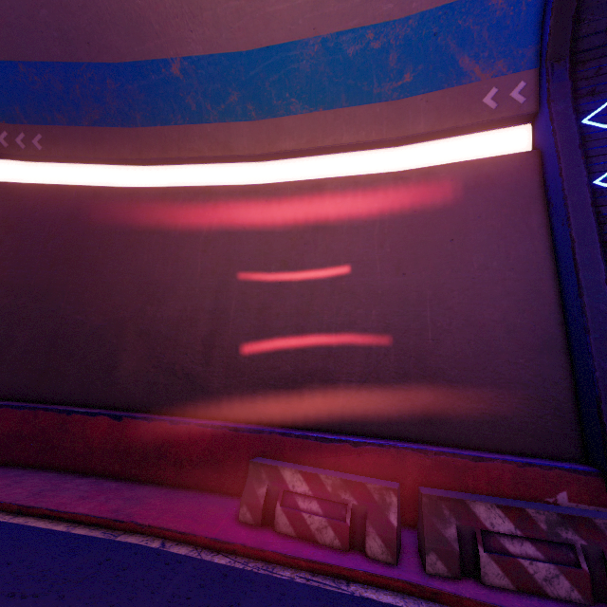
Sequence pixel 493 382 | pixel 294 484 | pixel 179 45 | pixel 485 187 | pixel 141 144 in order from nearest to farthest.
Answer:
pixel 294 484, pixel 493 382, pixel 485 187, pixel 179 45, pixel 141 144

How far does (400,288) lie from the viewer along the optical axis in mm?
6902

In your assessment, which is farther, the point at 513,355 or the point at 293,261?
the point at 293,261

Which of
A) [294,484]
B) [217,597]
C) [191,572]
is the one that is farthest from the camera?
[294,484]

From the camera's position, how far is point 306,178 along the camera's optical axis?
8.72 metres

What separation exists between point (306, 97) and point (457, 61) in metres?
3.58

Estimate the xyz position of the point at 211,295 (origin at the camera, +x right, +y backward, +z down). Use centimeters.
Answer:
(-241, -793, -21)

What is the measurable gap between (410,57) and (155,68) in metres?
6.64

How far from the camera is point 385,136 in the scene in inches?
302

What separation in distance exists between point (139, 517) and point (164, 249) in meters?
6.25

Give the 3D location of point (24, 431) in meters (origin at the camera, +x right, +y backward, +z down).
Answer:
(-6.39, -6.94, 2.92)

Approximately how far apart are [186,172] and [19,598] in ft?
31.2

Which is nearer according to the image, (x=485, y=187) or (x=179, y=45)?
(x=485, y=187)

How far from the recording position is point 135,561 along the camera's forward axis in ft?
12.8

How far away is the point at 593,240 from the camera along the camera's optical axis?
524 centimetres

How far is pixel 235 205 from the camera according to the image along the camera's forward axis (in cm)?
854

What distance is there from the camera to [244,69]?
26.1 ft

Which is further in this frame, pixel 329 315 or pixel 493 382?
pixel 329 315

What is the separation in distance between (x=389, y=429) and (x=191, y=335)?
516 centimetres

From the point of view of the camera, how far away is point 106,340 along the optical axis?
7980 mm

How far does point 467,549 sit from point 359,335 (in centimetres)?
391

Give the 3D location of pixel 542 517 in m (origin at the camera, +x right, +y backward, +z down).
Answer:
(3.09, -3.91, 2.76)

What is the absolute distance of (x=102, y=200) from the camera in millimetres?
9102
